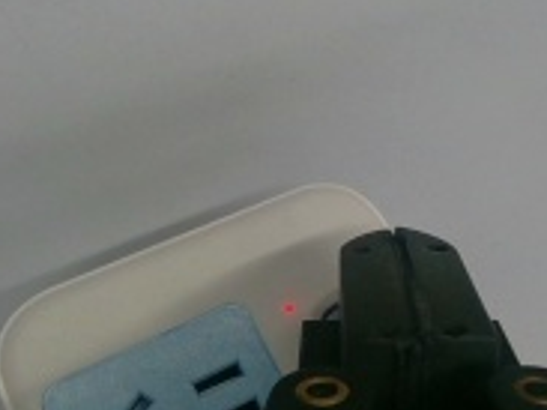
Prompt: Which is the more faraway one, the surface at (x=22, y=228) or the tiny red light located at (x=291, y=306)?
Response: The surface at (x=22, y=228).

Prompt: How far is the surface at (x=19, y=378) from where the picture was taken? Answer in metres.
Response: 0.099 metres.

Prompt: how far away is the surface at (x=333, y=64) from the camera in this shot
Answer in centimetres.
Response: 17.0 centimetres.

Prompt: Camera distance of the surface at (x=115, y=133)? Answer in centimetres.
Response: 15.3 centimetres.

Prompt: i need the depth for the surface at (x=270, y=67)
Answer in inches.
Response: 6.6 inches.

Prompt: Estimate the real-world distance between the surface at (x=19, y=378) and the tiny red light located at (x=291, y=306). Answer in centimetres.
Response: 4.3 centimetres.

